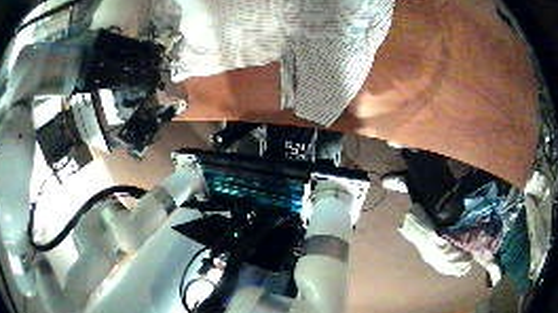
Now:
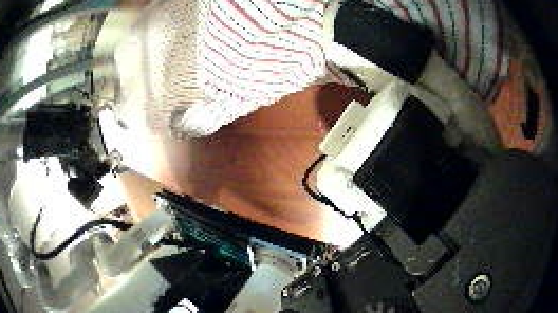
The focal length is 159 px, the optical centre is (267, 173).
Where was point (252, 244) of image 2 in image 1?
[313, 179]
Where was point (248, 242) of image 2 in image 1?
[307, 178]
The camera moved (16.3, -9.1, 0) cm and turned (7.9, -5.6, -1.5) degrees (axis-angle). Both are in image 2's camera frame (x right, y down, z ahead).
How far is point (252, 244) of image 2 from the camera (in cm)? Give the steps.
Match in image 1: (313, 179)
Lens distortion: small
Corrected for the turn = (313, 179) rotated by (-7.9, 5.6, 1.5) degrees = (331, 203)
Disparity in x = 331 - 252 = 79 px
Pixels from centre = 331 - 267 = 64 px
Depth = (focal length * move right - pixels from centre * move ahead) / disparity = (159 * 16.3 - 64 * 0) / 79 = (2591.7 - 0) / 79 = 2591.7 / 79 = 32.8 cm
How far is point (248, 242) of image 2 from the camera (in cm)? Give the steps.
Match in image 1: (307, 178)
Lens distortion: small
Corrected for the turn = (307, 178) rotated by (-7.9, 5.6, 1.5) degrees = (324, 202)
Disparity in x = 324 - 248 = 76 px
Pixels from centre = 324 - 267 = 57 px
Depth = (focal length * move right - pixels from centre * move ahead) / disparity = (159 * 16.3 - 57 * 0) / 76 = (2591.7 - 0) / 76 = 2591.7 / 76 = 34.1 cm
